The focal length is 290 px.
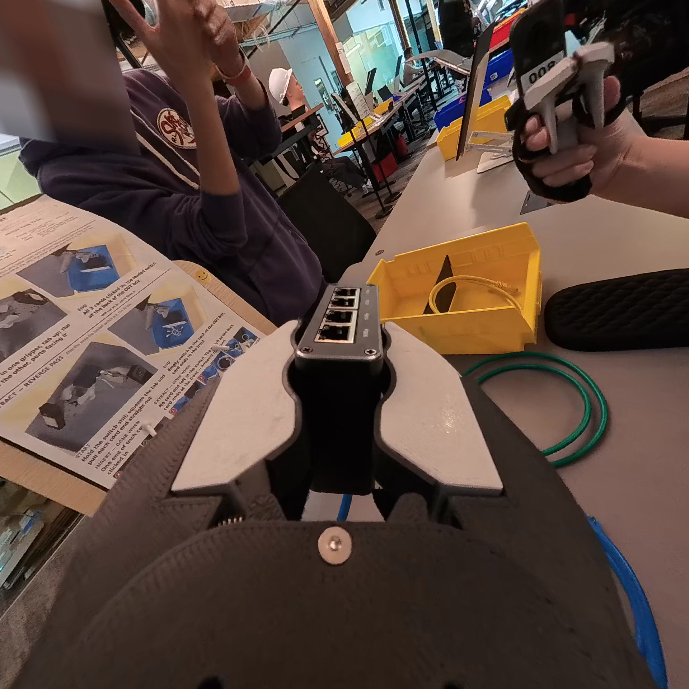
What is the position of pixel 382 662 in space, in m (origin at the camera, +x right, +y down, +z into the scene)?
(0.005, 0.042, 0.038)

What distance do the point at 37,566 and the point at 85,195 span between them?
8.998ft

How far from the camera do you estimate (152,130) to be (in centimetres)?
58.7

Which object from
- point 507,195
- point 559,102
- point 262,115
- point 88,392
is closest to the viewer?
point 559,102

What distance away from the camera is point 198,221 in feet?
1.825

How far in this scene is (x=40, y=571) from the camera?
6.121ft

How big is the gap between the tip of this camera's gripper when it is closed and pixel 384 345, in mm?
33

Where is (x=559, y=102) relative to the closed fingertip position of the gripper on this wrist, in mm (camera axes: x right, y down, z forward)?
(209, -225, 136)

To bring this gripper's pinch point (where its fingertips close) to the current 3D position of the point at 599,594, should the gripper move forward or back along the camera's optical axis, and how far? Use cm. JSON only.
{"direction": "back", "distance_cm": 9.6}

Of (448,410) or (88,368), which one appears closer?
(448,410)

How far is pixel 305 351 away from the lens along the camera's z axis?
93 mm

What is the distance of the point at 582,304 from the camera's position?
0.409 meters

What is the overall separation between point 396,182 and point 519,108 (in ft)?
14.476

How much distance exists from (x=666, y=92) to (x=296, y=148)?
12.096 feet

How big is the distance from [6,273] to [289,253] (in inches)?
17.96

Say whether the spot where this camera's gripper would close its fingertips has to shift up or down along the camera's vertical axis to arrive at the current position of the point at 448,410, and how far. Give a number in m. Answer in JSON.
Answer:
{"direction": "down", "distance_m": 0.028}

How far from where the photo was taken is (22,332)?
0.331m

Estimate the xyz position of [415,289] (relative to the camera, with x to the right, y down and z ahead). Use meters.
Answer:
(0.160, -0.124, 0.651)

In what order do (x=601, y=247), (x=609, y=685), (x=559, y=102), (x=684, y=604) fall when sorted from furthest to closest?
(x=601, y=247) → (x=559, y=102) → (x=684, y=604) → (x=609, y=685)

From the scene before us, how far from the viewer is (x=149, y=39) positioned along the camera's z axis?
402 mm

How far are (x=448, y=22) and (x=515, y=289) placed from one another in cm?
357.2

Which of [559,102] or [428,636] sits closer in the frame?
[428,636]

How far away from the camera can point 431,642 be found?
4.0 cm

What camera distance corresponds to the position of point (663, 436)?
0.927 feet

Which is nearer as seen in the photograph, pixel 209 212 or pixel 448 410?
pixel 448 410

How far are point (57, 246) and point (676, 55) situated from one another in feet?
7.965

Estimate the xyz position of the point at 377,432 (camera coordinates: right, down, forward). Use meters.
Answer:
(0.009, 0.023, 0.075)
